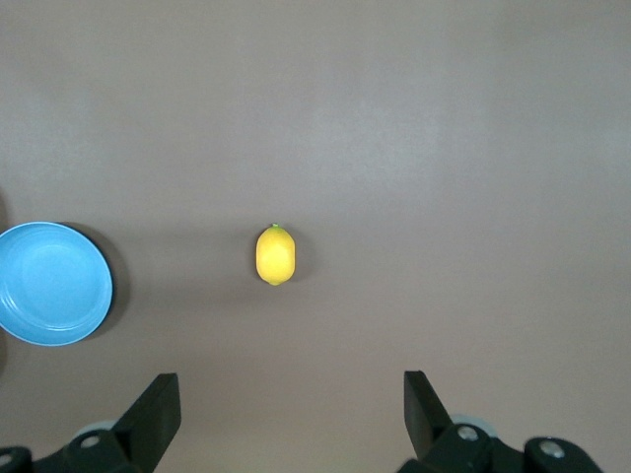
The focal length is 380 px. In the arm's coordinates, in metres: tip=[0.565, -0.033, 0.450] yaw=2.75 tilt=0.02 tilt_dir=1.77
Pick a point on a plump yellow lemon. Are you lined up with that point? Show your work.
Plump yellow lemon: pixel (274, 245)
Spot straight below the gripper: (305, 238)
Error right in the image ~ -0.044 m
Error up in the image ~ -0.003 m
Image right, in the arm's axes = (cos(yaw), sin(yaw)) = (cos(2.75), sin(2.75)) = (-0.924, 0.382)
Image up, in the arm's axes = (-sin(yaw), cos(yaw)) = (-0.382, -0.924)
Move = error right * image right + error up * image up = -0.044 * (-0.924, 0.382) + (-0.003) * (-0.382, -0.924) = (0.042, -0.014) m
New position = tip + move = (0.565, -0.033) + (0.042, -0.014) = (0.607, -0.047) m
Length of the move = sqrt(0.042**2 + (-0.014)**2) = 0.044 m
Lined up (within 0.02 m)? 0.044 >= 0.02, so no
